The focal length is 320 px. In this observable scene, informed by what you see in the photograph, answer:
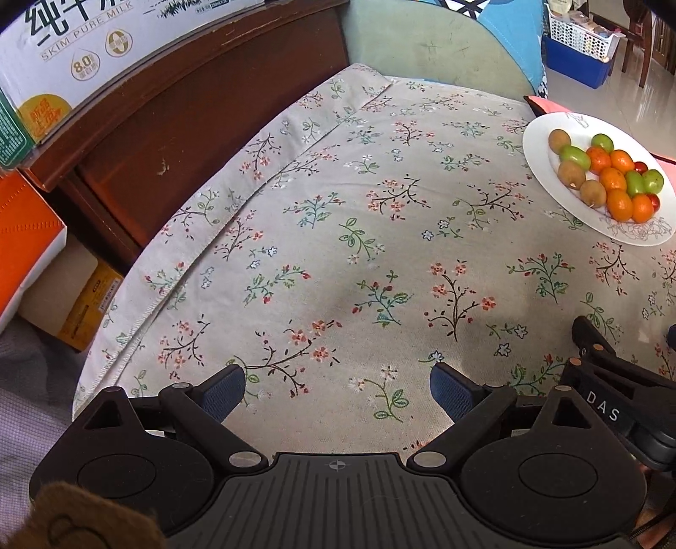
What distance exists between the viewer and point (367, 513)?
4.6 centimetres

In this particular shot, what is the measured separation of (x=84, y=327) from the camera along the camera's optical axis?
1.071ft

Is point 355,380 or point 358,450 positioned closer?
point 358,450

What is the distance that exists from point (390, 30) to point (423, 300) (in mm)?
443

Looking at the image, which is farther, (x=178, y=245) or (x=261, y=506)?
(x=178, y=245)

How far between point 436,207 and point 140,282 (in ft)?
0.886

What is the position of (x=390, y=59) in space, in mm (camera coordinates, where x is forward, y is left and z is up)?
(411, -85, 381)

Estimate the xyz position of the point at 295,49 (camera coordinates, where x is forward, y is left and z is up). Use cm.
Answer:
(31.9, 5.6, 31.7)

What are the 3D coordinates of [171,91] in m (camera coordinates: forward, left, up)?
(0.214, 0.152, 0.182)

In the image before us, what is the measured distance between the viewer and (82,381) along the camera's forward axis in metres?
0.209

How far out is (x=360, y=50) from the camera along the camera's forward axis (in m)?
0.416

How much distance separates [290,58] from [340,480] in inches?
17.01

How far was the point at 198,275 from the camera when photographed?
0.878 ft

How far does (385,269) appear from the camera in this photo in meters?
0.232

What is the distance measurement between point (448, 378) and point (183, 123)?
300 mm

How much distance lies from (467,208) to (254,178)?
0.212 meters

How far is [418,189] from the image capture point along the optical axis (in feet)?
0.879

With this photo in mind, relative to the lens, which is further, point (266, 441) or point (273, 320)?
point (273, 320)

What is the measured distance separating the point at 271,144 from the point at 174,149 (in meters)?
0.108

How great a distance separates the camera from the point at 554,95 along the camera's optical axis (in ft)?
3.079

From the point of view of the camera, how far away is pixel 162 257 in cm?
25.5

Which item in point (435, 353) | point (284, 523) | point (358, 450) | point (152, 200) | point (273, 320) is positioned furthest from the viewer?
point (152, 200)

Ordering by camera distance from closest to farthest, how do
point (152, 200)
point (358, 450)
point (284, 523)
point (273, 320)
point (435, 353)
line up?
1. point (284, 523)
2. point (358, 450)
3. point (435, 353)
4. point (273, 320)
5. point (152, 200)
